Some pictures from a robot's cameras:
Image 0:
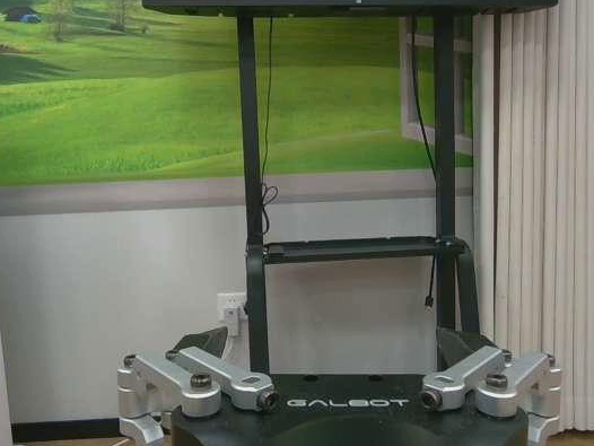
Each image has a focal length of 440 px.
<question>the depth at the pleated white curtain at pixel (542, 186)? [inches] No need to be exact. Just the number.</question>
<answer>46</answer>
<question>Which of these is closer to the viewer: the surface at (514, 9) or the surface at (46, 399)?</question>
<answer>surface at (514, 9)</answer>
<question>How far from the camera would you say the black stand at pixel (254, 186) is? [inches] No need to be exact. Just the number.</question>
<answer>46</answer>
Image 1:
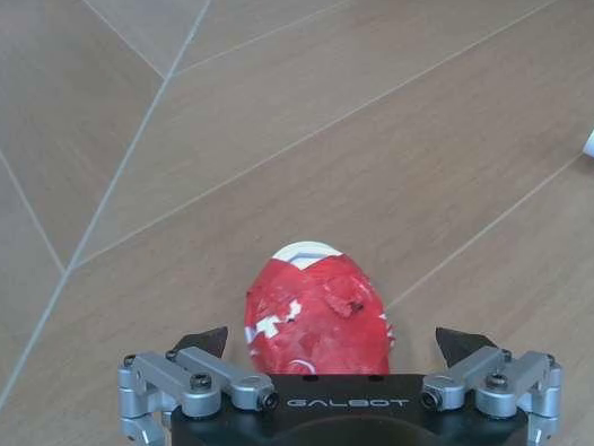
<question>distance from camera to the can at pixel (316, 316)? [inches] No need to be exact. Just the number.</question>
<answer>8</answer>
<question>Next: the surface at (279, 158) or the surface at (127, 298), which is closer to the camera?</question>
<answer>surface at (127, 298)</answer>
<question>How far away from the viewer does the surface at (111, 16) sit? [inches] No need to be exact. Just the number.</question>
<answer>19</answer>
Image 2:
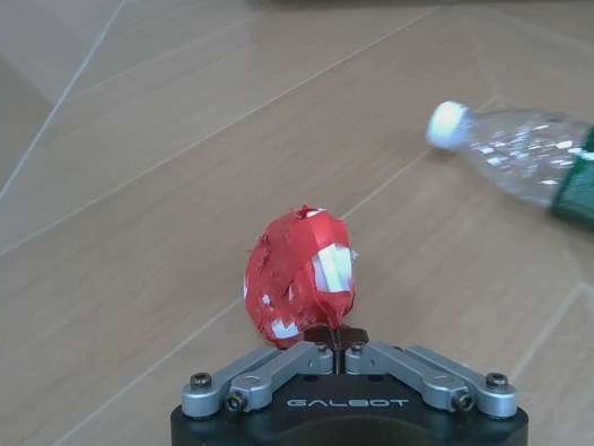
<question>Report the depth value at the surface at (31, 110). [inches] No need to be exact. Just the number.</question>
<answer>16</answer>
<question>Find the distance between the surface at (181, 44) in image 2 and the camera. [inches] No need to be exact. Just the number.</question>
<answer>19</answer>
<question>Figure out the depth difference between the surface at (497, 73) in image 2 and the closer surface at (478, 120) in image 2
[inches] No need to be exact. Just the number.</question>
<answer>4</answer>
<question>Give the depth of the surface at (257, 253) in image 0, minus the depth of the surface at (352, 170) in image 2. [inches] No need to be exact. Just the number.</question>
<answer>30</answer>
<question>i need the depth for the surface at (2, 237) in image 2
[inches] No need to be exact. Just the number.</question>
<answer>12</answer>
